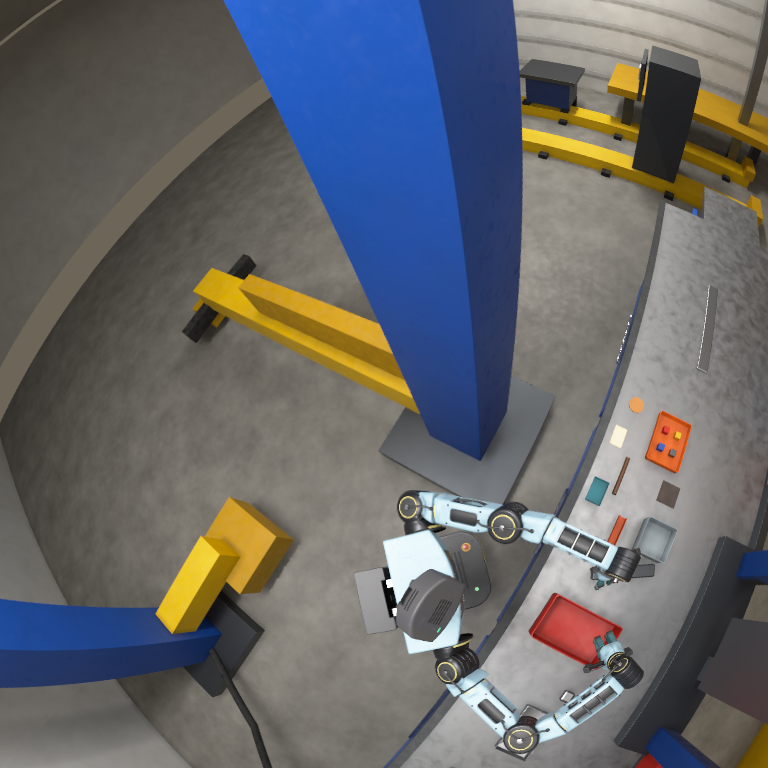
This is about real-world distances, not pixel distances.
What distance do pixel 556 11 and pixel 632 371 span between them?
5313 mm

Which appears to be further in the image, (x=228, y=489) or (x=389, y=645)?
(x=228, y=489)

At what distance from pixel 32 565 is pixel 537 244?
5.878 meters

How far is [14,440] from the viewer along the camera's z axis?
3.872m

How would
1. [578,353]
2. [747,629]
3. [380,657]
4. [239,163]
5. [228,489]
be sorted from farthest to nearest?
[239,163] → [228,489] → [578,353] → [380,657] → [747,629]

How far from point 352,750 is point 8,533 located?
13.456 feet

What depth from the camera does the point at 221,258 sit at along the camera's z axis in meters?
3.952

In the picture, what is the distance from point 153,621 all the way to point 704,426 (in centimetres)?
304.5

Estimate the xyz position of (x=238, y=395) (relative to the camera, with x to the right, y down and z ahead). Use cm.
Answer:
(-119.5, 9.4, 308.0)

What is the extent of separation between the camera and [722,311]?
1.454 metres

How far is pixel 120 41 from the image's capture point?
4.062 meters

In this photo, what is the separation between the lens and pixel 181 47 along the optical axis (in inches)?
201.03

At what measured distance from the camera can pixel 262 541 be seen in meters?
2.139

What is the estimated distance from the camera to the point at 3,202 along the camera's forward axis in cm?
391.6

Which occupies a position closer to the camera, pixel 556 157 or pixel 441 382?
pixel 441 382

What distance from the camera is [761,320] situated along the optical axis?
136.7 cm

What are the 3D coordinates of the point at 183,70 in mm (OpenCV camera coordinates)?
(-4092, -6398, 5476)

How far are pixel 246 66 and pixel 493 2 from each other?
9591 mm

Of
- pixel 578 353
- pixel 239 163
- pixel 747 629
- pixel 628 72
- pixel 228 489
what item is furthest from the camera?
pixel 239 163

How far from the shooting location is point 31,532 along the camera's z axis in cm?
306.9

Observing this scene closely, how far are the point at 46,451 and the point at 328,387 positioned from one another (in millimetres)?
3881

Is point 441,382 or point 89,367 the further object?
point 89,367

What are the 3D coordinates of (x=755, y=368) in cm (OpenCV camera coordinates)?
(179.2, -7.5, 129.5)
